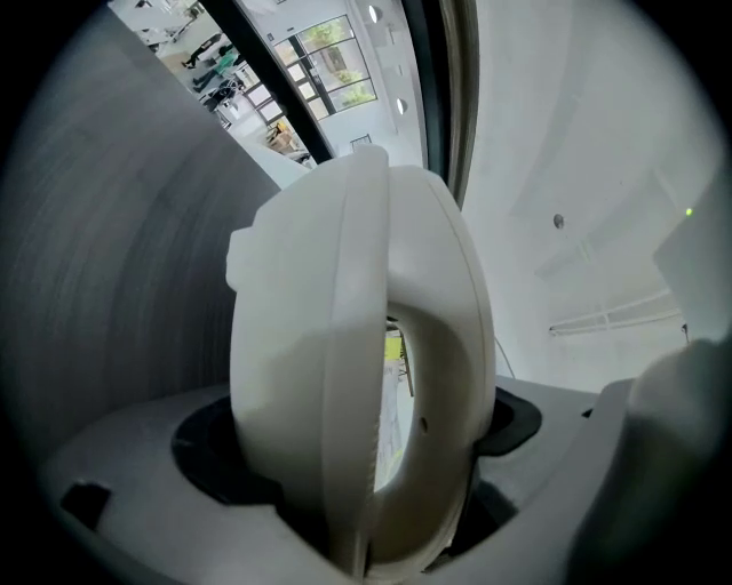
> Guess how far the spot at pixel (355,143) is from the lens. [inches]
203.3 in
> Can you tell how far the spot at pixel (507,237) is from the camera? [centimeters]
314.0 cm
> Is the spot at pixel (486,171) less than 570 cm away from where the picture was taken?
yes
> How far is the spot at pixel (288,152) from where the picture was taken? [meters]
4.602 m
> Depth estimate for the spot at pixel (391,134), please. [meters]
4.924 m
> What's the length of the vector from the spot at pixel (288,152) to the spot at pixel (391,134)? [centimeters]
364.6 cm
